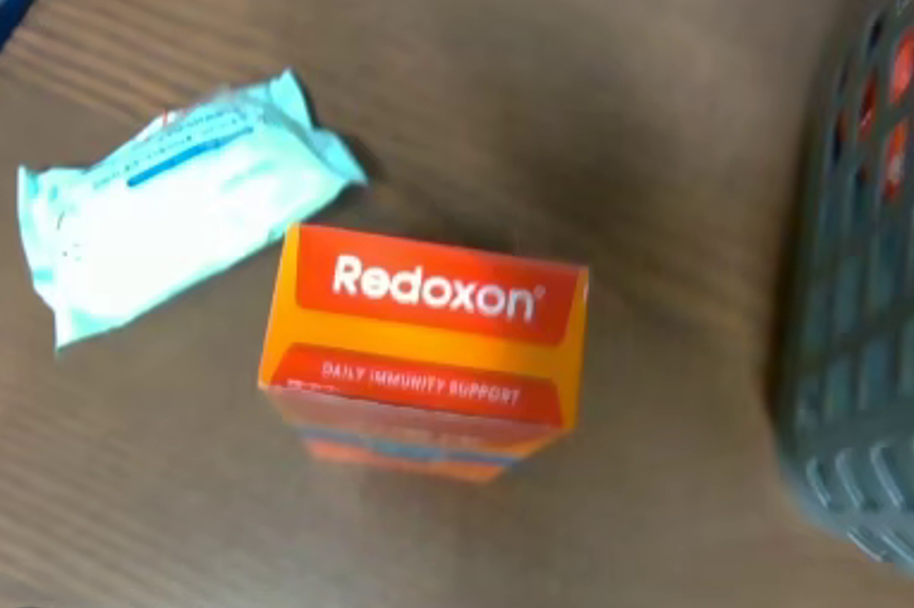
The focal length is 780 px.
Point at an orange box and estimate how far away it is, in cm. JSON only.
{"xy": [422, 357], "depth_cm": 16.6}
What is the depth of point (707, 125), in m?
0.346
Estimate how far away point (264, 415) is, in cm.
30.4
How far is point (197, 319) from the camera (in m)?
0.310
